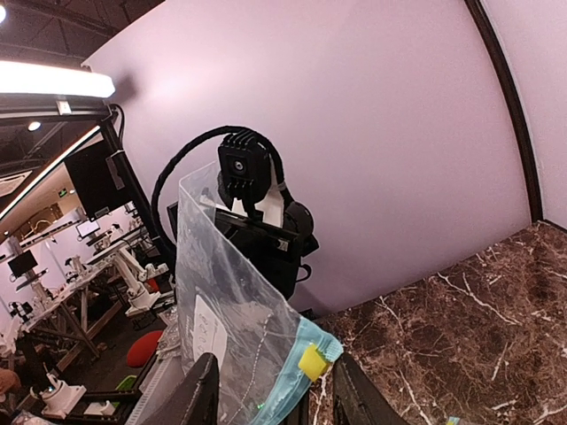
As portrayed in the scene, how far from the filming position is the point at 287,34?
62.3 cm

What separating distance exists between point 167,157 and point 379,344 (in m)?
0.661

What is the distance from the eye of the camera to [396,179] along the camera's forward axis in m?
0.687

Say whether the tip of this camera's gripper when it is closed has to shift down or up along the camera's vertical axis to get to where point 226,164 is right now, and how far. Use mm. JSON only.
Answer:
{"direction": "up", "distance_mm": 91}

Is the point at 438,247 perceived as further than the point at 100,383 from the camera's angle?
No

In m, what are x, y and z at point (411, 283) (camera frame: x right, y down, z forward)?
(0.345, 0.178, 0.703)

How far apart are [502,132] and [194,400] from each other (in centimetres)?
87.7

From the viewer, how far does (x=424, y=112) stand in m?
0.639

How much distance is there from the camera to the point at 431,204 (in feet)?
2.272

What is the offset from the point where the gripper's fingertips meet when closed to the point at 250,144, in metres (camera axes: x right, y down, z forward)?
(-0.019, -0.103, 0.131)

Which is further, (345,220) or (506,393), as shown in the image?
(345,220)

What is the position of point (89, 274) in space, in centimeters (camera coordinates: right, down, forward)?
(-232.6, 77.4, 328.0)

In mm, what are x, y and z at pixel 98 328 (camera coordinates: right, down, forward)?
(-2219, 1444, 3197)

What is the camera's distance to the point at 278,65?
64.5 cm

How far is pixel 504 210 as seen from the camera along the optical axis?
0.674m

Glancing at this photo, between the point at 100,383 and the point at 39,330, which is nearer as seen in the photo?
the point at 100,383

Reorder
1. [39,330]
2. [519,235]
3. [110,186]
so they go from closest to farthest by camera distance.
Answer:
1. [519,235]
2. [110,186]
3. [39,330]

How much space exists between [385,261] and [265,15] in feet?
2.229

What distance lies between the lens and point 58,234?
338.6 cm

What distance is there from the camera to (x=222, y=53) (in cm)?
64.9

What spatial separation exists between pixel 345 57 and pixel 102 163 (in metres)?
0.751

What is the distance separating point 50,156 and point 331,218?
474.9cm

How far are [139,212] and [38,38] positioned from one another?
9.599 ft

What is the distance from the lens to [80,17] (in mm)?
2261

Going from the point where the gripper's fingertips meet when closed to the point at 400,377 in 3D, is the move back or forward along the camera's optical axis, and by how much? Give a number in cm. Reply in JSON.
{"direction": "forward", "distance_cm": 36.5}

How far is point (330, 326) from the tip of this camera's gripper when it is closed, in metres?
0.664

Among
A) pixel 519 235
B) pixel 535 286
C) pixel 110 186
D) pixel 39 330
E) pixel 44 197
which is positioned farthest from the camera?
pixel 44 197
